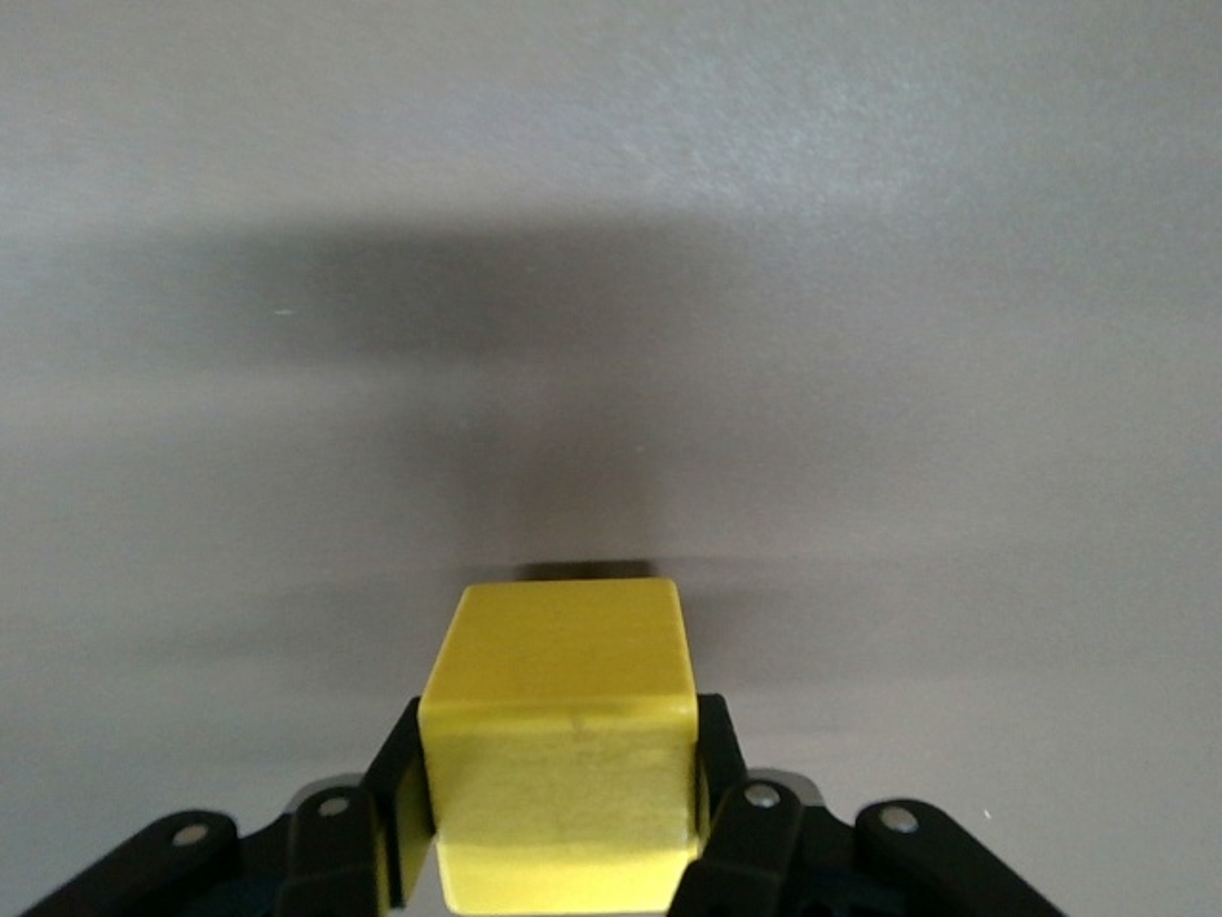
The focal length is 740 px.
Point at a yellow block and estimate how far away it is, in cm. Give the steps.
Location: (558, 705)
Edges: (425, 749), (694, 744)
Size in the image = √((694 - 425)² + (749 - 744)²) = 269 px
True size ≈ 4.7 cm
Distance = focal length · true size / size in the image = 740 · 4.7 / 269 = 12.9 cm
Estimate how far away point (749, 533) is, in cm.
18.3
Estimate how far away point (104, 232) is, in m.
0.161
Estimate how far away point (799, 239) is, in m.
0.161
